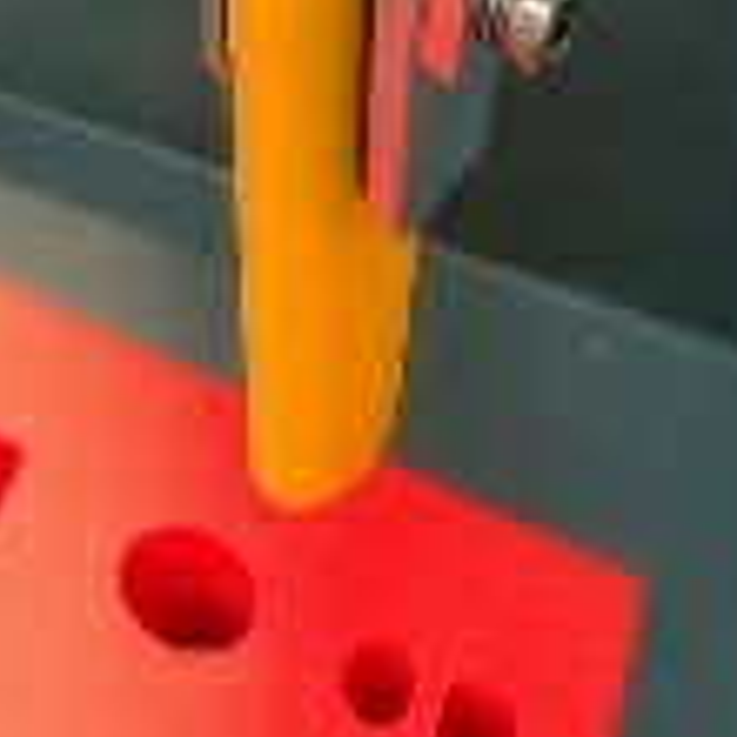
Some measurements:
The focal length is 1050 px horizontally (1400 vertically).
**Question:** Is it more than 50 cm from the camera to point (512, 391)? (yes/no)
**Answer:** No

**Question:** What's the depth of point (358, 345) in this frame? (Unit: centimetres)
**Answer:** 17.0 cm

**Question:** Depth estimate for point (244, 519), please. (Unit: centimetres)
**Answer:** 28.5 cm

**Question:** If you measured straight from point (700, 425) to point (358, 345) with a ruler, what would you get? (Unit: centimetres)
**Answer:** 22.8 cm

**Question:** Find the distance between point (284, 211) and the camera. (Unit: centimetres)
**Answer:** 14.7 cm

